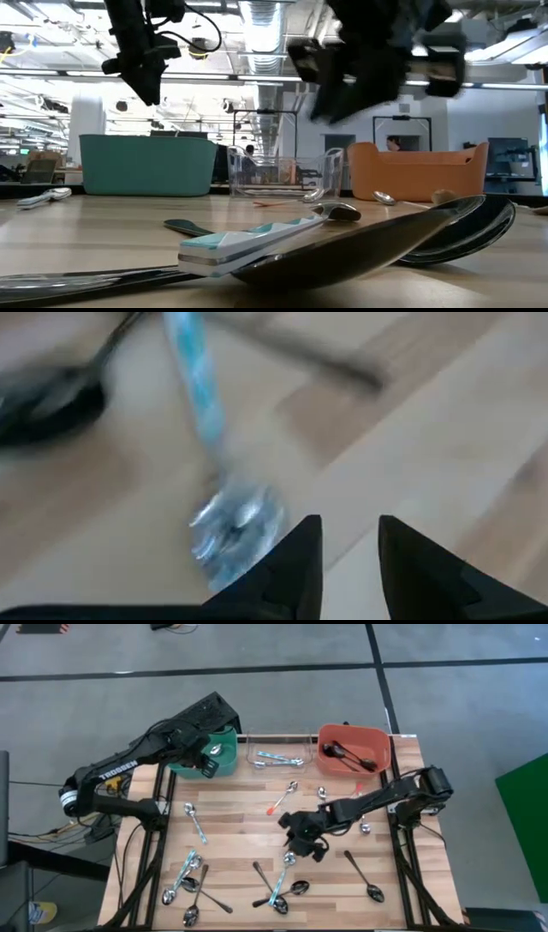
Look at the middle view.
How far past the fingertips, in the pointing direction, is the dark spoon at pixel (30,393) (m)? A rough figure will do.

0.07

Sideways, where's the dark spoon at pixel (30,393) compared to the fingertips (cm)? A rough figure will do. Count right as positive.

-14

